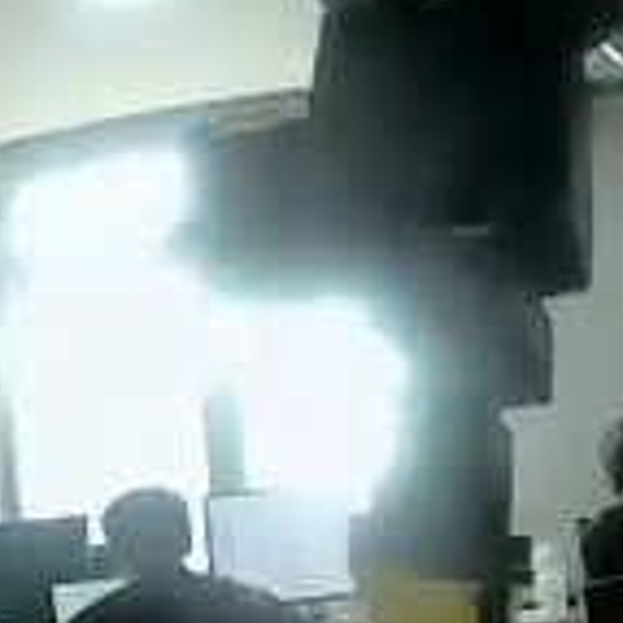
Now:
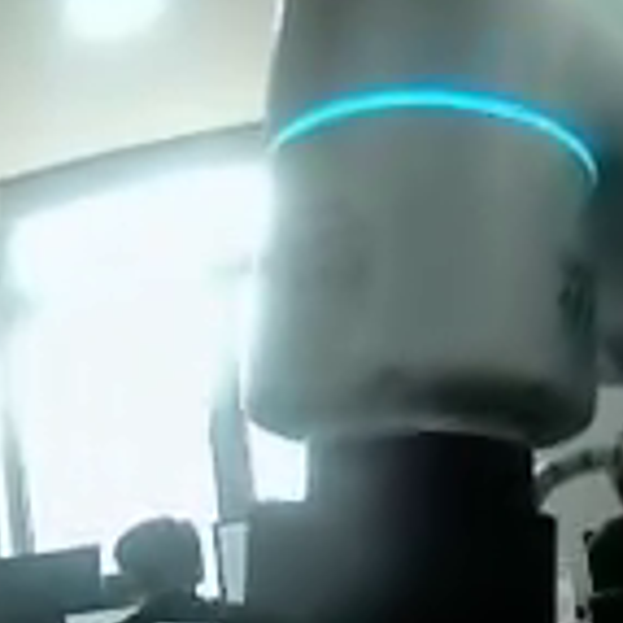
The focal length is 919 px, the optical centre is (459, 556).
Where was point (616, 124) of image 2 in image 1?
moved
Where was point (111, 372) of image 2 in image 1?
[107, 341]
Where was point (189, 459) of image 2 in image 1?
[181, 431]
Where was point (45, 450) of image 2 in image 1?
[36, 419]
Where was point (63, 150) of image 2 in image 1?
[67, 115]
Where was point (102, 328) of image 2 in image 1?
[99, 296]
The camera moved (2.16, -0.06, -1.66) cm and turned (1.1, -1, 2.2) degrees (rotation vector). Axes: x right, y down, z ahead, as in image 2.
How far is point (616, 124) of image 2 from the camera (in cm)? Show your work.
Match in image 1: it moved, so can't triangulate
Estimated depth ≈ 23.8 cm
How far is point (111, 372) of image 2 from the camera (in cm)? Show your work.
Match in image 1: (107, 341)
Lens distortion: too large to triangulate
Estimated depth ≈ 288.8 cm
